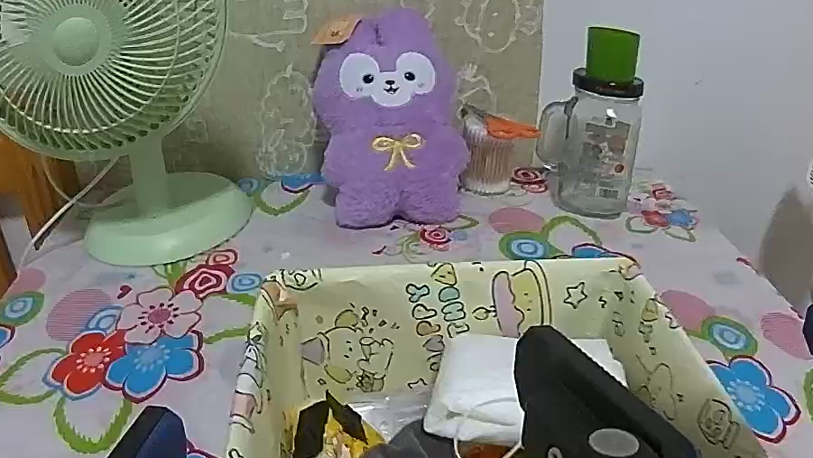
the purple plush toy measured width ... 4.7 inches
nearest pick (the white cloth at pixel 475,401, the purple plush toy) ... The white cloth
